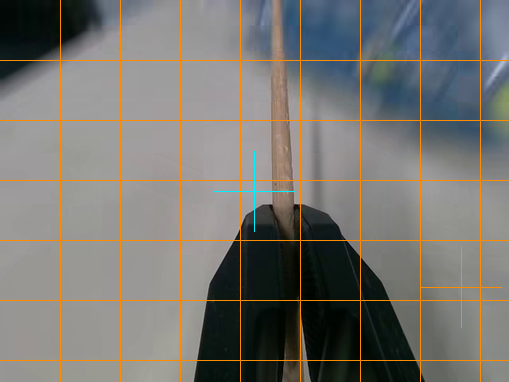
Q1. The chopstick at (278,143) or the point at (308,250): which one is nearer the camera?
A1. point at (308,250)

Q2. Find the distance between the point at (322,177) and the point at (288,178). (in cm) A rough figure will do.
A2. 13

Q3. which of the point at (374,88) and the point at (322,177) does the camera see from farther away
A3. point at (374,88)

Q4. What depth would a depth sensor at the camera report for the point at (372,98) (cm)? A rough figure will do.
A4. 26

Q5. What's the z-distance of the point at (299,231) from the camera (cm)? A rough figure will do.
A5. 8

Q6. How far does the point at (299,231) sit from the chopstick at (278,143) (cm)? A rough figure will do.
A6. 4

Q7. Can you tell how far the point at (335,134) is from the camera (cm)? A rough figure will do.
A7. 24

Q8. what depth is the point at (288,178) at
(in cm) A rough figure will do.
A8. 10

